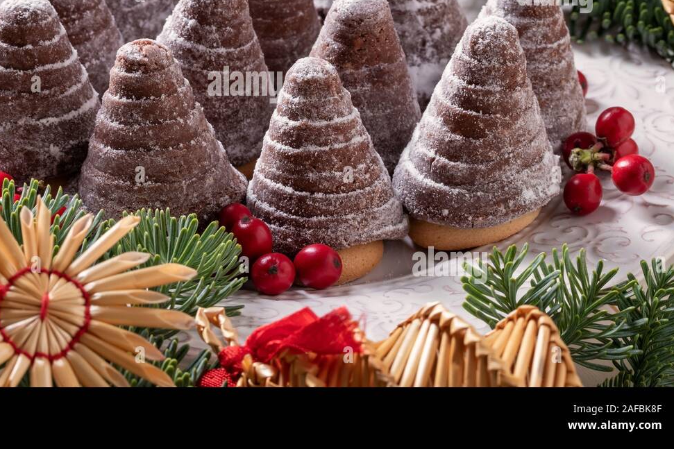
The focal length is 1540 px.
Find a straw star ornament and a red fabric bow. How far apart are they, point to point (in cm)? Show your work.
Straw star ornament: pixel (41, 305), depth ≈ 28.0 cm
Red fabric bow: pixel (287, 339), depth ≈ 28.4 cm
Gap in the image plane ≈ 4.5 cm
Depth gap = 28.4 − 28.0 = 0.4 cm
Distance = √(gap in the image plane² + depth gap²) = √(4.5² + 0.4²) = 4.5 cm
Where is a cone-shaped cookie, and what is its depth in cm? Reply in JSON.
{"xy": [478, 148], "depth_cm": 35.9}
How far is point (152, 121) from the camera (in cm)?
35.6
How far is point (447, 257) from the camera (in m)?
0.37
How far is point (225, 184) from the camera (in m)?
0.37
